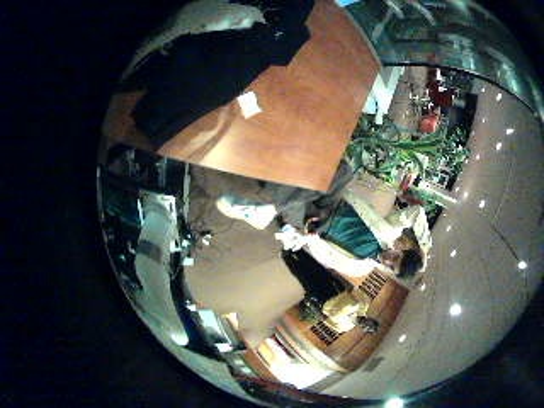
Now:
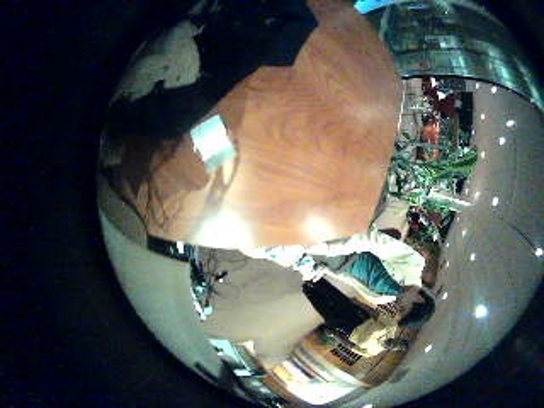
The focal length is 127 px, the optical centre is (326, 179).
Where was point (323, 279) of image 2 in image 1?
[303, 250]
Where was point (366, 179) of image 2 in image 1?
[322, 140]
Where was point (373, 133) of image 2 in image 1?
[330, 102]
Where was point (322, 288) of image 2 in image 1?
[301, 258]
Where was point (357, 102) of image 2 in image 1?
[314, 77]
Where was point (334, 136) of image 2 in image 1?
[288, 100]
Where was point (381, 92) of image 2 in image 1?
[344, 70]
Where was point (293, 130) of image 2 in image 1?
[256, 94]
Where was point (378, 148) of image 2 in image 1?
[336, 116]
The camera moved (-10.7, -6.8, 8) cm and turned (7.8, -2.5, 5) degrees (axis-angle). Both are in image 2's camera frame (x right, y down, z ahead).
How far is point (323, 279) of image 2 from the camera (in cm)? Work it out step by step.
Same point in image 1: (303, 250)
Lens distortion: too large to triangulate
Estimated depth ≈ 138.6 cm
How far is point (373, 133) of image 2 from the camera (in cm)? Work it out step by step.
Same point in image 1: (330, 102)
Lens distortion: too large to triangulate
Estimated depth ≈ 29.7 cm
